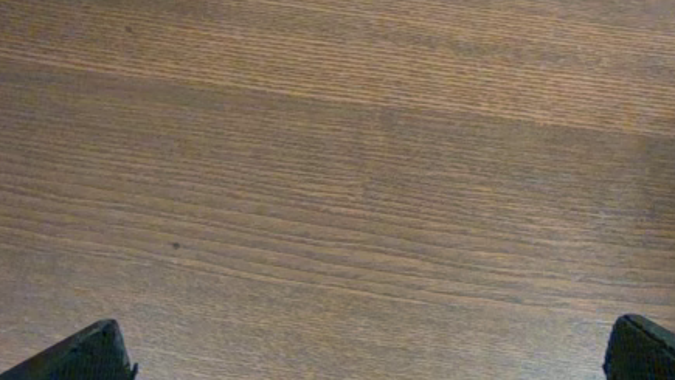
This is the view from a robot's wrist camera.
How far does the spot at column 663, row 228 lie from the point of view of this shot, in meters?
0.260 meters
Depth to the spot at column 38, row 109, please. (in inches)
11.8 inches
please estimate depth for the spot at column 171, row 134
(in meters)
0.291 meters
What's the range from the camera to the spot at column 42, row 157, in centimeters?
29.7 centimeters
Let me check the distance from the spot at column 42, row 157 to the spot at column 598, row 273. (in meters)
0.316 meters
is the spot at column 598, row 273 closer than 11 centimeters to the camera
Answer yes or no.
no
